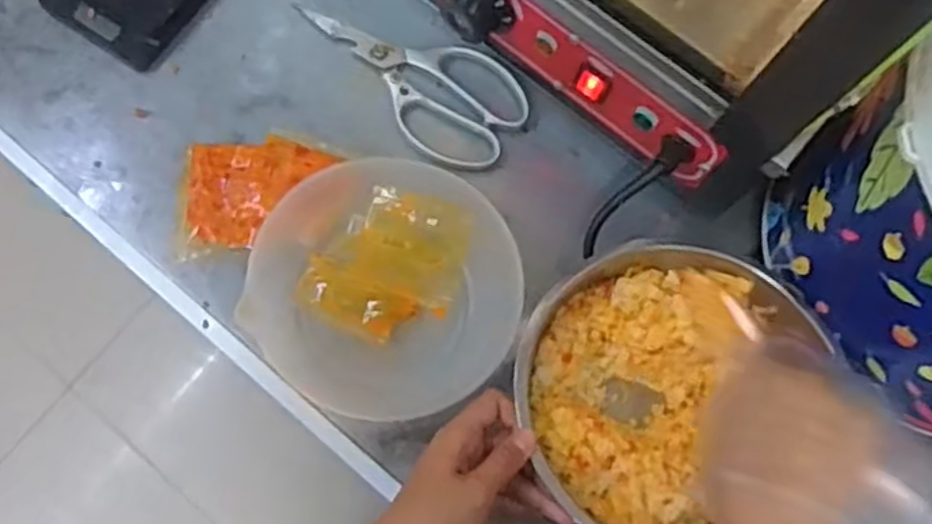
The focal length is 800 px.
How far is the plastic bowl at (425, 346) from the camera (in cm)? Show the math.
Edge pixels: (238, 299), (525, 299)
Actual size: about 19.2 cm
Apparent size = 525 - 238 = 287 px
Depth = focal length * actual size / apparent size = 800 * 19.2 / 287 = 53.5 cm
